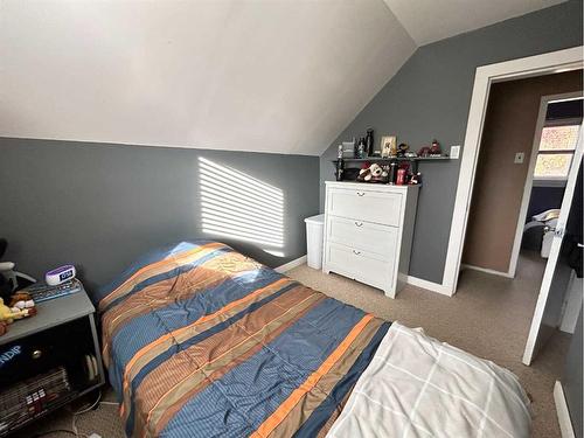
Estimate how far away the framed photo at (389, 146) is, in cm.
258.4
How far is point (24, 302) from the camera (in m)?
1.195
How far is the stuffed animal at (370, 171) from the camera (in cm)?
257.4
